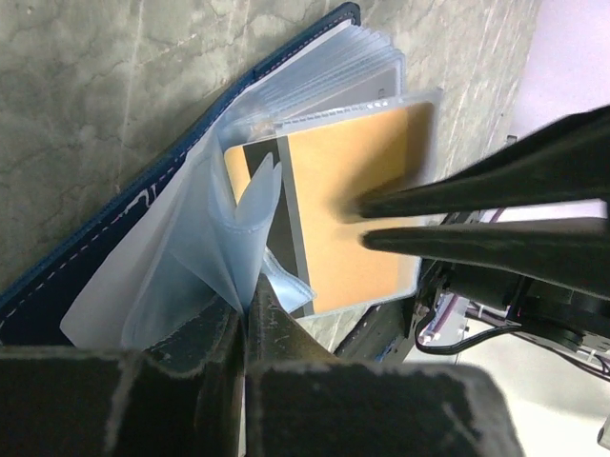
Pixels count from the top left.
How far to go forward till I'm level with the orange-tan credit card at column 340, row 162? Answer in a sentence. The forward offset of the orange-tan credit card at column 340, row 162 from the gripper's fingertips along the approach axis is 1.3 cm.
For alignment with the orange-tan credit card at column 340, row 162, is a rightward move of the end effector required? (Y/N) Y
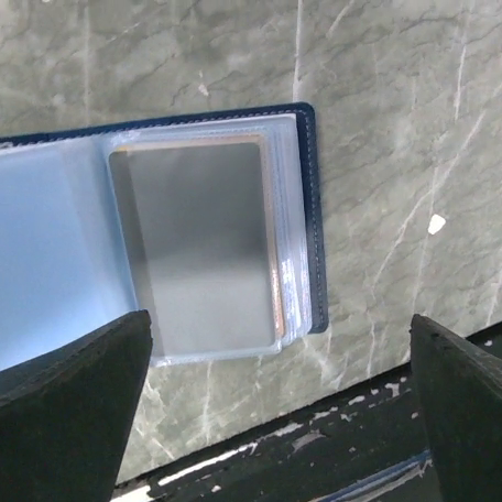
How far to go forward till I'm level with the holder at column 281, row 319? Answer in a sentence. The forward offset of the holder at column 281, row 319 from the gripper's fingertips along the approach axis is 2.9 cm.
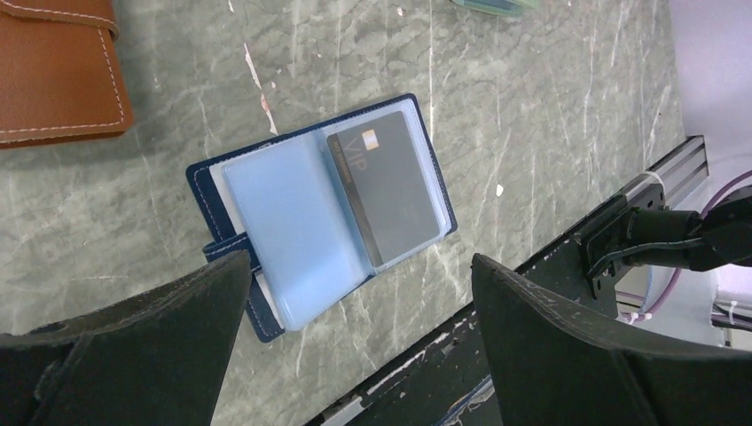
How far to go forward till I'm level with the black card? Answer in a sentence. The forward offset of the black card from the gripper's fingertips along the approach axis is 7.9 cm.
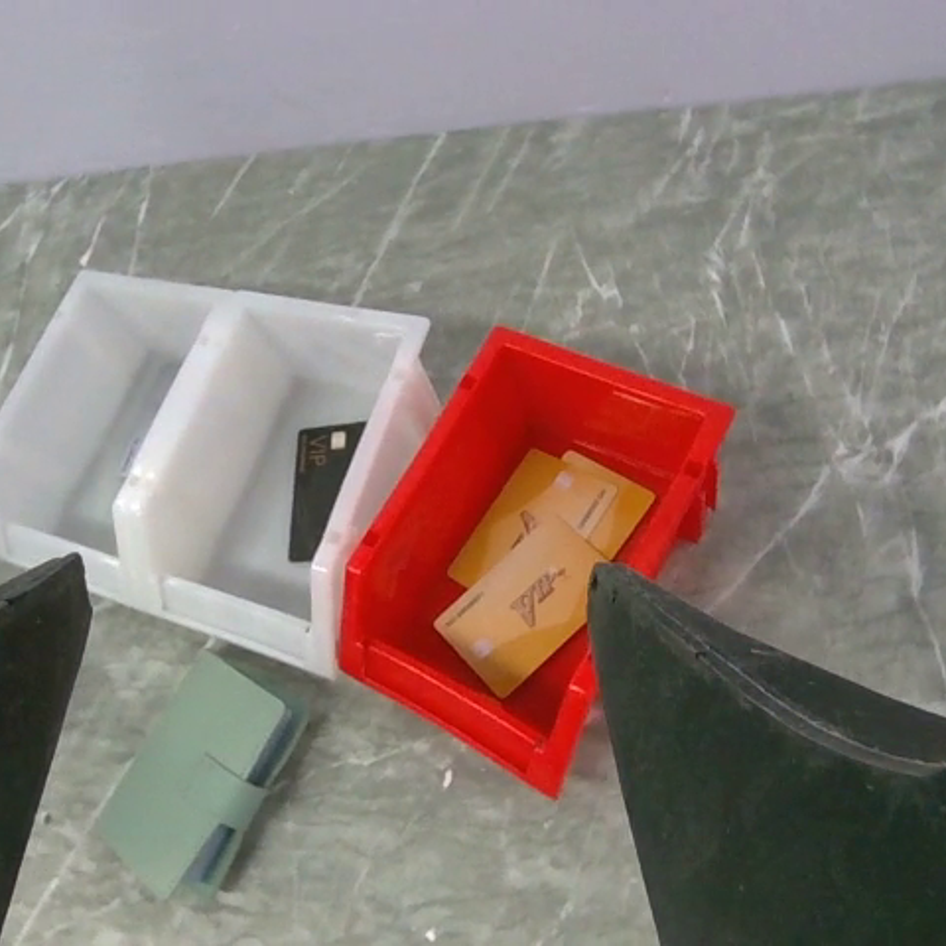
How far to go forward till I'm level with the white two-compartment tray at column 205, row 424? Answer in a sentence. The forward offset of the white two-compartment tray from the gripper's fingertips along the approach axis is 23.9 cm.
